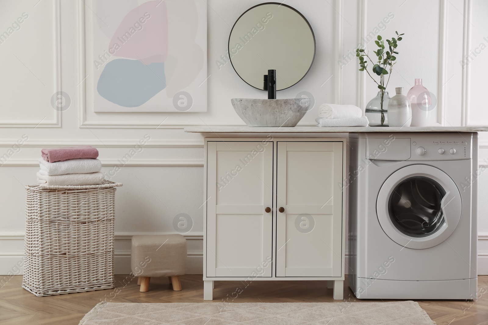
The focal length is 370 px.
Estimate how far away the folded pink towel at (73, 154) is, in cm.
202.5
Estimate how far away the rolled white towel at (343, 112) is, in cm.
203.7
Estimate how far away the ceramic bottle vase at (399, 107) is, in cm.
202.7
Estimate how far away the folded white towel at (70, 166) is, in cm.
201.4
